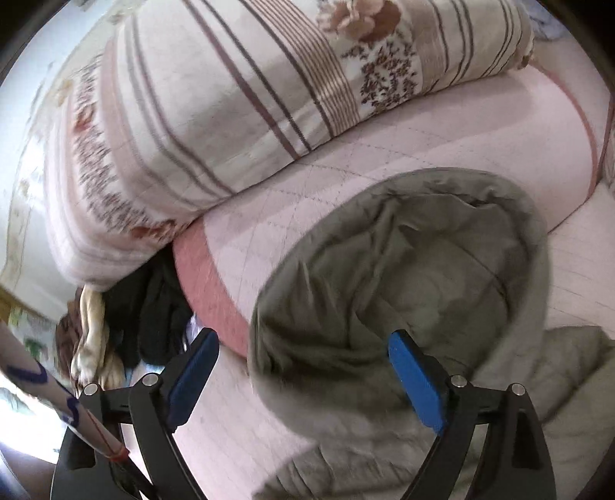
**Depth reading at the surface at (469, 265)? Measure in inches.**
6.3 in, roughly.

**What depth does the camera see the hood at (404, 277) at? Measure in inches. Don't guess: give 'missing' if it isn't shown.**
Looks like 6.6 in.

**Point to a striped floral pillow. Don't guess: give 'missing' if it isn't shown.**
(238, 96)

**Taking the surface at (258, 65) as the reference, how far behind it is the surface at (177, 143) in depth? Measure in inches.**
Depth difference is 1.2 in.

